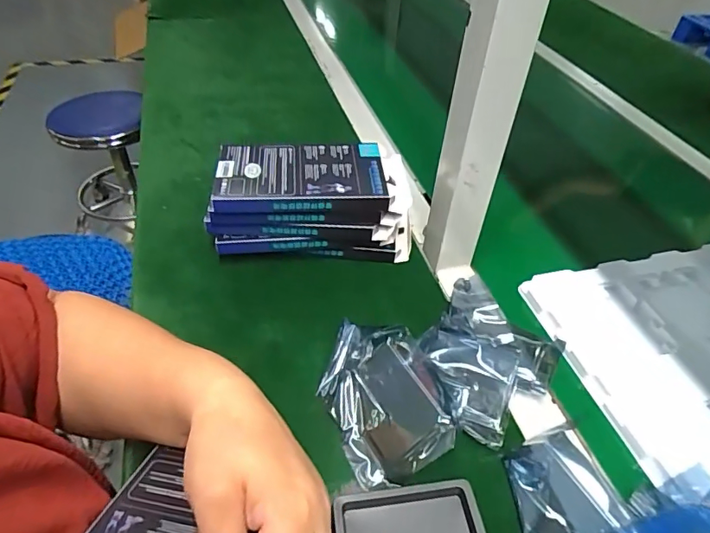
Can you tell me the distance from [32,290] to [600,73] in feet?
3.285

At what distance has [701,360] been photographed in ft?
1.431

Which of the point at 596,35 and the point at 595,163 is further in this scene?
the point at 596,35

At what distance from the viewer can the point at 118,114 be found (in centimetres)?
148.5

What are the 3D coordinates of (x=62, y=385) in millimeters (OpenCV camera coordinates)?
(-191, 78, 318)

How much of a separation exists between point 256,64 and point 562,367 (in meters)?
0.745

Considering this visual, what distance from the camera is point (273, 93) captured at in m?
0.803

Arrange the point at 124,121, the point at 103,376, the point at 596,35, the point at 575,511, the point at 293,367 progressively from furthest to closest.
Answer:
the point at 124,121 → the point at 596,35 → the point at 293,367 → the point at 575,511 → the point at 103,376

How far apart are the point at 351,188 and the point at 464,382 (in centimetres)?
20.4

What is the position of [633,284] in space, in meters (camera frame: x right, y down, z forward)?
(0.293, 0.019, 0.514)

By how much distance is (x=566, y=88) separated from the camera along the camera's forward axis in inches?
34.04

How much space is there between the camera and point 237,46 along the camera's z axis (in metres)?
0.957

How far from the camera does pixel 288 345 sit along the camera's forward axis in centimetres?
43.4

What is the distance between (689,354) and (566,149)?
44.5cm

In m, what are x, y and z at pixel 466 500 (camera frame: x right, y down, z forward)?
(0.071, 0.150, 0.311)

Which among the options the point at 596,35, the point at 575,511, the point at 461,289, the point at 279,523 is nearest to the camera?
the point at 279,523

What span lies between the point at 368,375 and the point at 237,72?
0.655m

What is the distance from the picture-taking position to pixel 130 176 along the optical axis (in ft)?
5.684

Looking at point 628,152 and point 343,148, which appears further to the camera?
point 628,152

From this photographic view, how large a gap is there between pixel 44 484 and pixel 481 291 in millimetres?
376

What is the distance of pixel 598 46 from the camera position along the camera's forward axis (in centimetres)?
96.0

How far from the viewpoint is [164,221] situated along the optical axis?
55.8cm

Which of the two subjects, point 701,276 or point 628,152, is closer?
point 701,276
